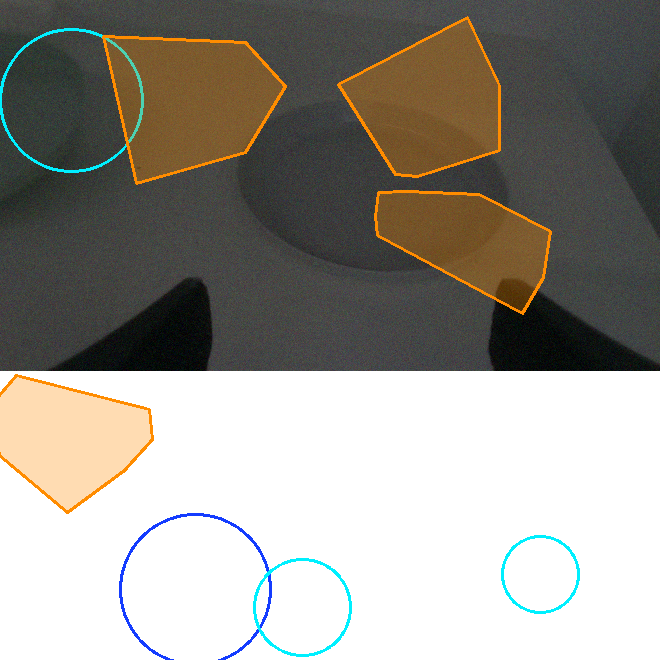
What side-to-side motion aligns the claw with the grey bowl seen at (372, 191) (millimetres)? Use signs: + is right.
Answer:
24
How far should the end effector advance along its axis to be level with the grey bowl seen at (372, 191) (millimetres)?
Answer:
206
